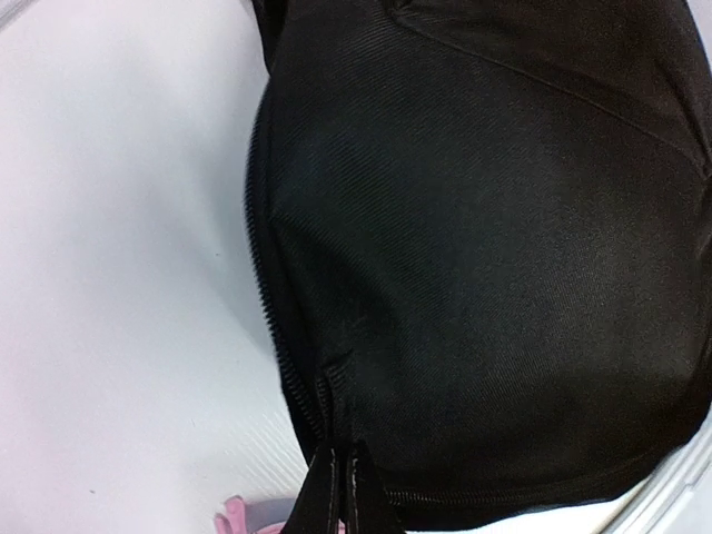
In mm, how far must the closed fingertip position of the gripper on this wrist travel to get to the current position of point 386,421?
39

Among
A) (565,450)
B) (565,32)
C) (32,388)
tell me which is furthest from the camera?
(32,388)

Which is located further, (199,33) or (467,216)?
(199,33)

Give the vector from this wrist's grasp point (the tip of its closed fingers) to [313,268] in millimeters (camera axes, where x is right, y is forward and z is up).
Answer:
(-11, 21, 49)

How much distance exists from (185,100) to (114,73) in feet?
0.212

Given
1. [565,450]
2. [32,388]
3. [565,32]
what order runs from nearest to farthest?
[565,32], [565,450], [32,388]

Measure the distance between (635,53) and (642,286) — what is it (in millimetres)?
107

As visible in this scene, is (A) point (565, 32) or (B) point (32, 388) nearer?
(A) point (565, 32)

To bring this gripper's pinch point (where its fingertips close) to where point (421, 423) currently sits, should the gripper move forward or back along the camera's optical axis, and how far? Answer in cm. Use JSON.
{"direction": "forward", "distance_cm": 3.8}

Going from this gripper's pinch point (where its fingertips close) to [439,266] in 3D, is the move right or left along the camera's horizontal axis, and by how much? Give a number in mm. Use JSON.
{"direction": "right", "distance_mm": 31}

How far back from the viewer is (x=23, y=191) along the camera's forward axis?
0.196m

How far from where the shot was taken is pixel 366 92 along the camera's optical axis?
4.58 inches

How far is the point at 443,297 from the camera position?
0.422 feet

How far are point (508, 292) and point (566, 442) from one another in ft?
0.275

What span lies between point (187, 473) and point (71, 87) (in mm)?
280

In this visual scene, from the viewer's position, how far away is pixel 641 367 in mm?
142

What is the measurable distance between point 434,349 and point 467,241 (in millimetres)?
40

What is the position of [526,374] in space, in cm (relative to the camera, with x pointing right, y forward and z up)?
(7.2, 13.5, -4.6)

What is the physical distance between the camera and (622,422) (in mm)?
144

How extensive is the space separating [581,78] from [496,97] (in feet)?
0.148

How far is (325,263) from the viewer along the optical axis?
11.6 cm

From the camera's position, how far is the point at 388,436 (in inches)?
5.09

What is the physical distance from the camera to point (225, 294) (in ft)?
0.703

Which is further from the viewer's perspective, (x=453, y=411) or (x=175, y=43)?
(x=175, y=43)

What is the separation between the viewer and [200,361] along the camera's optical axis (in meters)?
0.211

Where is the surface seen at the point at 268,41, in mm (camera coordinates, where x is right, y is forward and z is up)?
(-51, 218, 144)

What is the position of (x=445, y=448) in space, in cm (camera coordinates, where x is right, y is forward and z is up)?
(3.9, 13.3, -7.4)
